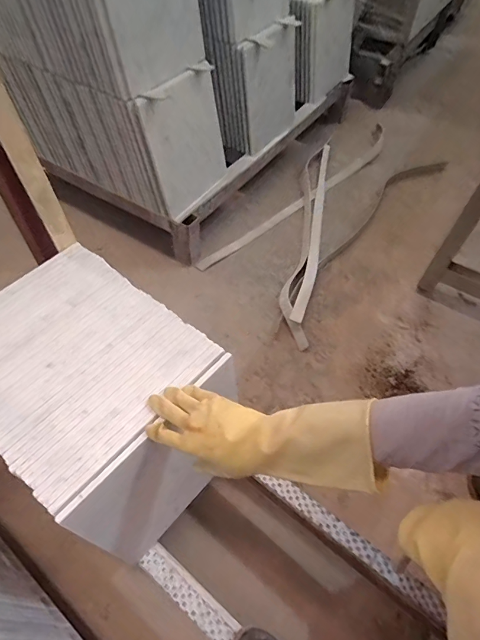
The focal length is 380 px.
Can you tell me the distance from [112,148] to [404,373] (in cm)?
103.3

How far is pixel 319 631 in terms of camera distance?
2.279 ft

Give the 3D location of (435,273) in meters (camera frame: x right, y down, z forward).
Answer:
(0.589, -0.132, 1.203)

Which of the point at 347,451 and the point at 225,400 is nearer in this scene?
the point at 347,451

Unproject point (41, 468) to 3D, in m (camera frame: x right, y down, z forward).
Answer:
(-0.243, 0.182, 0.443)

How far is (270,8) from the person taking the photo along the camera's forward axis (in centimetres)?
123.8

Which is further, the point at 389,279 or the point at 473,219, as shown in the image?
the point at 389,279

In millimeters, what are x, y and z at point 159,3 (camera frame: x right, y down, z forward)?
(-188, -717, 981)

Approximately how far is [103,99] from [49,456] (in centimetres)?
93.9

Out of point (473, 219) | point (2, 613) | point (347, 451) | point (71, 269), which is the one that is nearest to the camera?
point (347, 451)

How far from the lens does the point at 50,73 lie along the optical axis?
1.08 metres

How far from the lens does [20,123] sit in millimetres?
547

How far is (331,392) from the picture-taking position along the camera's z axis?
1055 millimetres

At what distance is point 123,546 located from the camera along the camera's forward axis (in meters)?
0.53

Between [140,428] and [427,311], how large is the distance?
1064 millimetres

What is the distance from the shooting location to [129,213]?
4.325ft

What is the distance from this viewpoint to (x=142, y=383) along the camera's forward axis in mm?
512

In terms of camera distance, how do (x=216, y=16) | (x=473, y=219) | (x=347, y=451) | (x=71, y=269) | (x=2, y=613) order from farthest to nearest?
1. (x=216, y=16)
2. (x=473, y=219)
3. (x=71, y=269)
4. (x=2, y=613)
5. (x=347, y=451)

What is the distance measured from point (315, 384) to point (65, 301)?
0.70 metres

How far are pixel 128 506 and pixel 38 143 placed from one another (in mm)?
1219

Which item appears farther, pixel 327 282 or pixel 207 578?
pixel 327 282

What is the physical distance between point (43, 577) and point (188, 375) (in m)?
0.61

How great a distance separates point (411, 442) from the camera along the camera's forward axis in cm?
32.4
